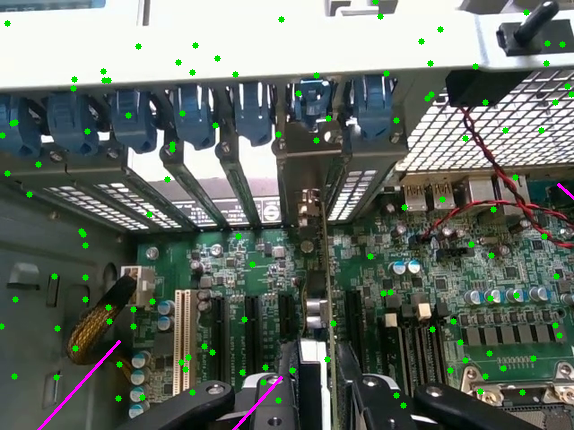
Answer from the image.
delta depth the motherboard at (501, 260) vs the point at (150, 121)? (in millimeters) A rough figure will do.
105
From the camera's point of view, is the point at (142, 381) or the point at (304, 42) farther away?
point at (142, 381)
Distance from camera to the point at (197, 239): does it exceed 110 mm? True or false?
true
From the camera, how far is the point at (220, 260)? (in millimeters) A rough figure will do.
226
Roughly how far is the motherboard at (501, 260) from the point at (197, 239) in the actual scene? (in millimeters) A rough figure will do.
197
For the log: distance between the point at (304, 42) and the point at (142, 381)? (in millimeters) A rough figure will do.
199
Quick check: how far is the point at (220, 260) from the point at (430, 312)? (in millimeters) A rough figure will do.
133
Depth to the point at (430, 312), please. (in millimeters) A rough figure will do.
210
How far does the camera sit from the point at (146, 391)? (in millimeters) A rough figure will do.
203
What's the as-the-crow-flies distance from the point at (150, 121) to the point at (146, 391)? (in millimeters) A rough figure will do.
162
